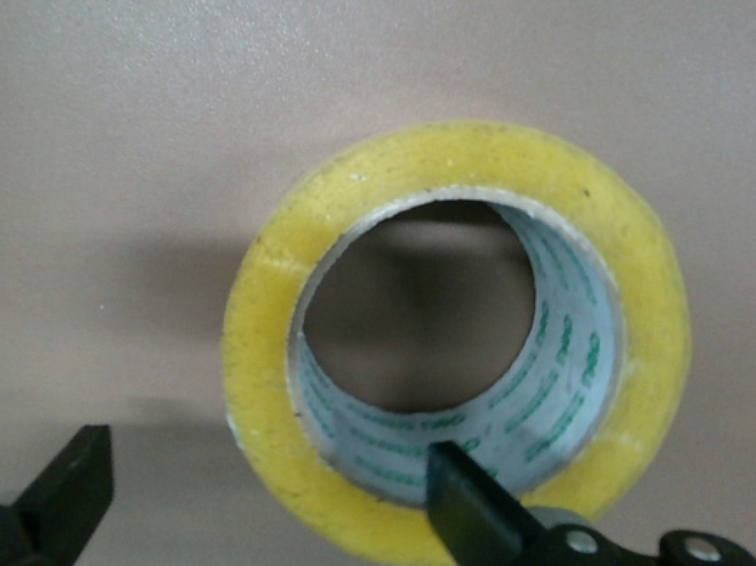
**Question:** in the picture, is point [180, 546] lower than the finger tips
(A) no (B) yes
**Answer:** (B) yes

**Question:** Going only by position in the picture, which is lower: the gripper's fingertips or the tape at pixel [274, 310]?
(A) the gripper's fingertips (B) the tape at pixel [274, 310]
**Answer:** (A) the gripper's fingertips

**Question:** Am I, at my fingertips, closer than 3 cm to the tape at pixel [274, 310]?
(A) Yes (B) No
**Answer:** (B) No

